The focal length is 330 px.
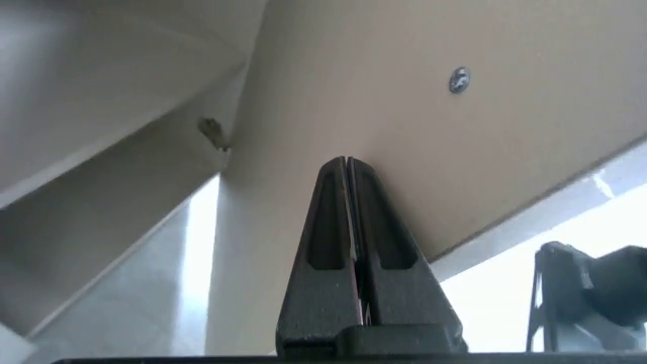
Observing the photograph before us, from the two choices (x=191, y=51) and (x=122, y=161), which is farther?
(x=122, y=161)

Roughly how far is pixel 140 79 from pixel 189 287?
0.439m

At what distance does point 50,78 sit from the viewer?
1.134ft

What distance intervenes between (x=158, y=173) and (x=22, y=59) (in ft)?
1.014

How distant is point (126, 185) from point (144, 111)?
28.2cm

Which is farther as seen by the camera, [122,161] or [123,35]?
[122,161]

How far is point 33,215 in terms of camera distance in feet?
1.654

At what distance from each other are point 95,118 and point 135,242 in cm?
28.0

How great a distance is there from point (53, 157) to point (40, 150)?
1.2cm

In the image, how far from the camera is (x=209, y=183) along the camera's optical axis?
0.707 meters

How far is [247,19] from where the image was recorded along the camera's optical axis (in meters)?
0.437

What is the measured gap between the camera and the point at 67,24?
39.1 cm

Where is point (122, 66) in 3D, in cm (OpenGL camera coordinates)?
(-24.0, 14.4, -39.2)

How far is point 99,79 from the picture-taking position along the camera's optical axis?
0.370 meters

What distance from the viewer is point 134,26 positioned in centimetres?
43.2

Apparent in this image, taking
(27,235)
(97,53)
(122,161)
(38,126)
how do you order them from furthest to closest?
(122,161) > (27,235) > (97,53) > (38,126)

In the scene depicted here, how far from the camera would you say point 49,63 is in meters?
0.354

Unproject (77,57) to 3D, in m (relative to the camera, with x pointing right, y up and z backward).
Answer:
(-0.280, 0.147, -0.372)

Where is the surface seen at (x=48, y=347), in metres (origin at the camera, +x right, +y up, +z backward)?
(-0.447, -0.263, -0.531)

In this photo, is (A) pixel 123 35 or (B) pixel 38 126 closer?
(B) pixel 38 126

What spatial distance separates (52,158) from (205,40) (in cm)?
26.1

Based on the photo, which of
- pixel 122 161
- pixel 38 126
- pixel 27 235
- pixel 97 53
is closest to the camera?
pixel 38 126

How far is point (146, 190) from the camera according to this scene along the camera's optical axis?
608mm
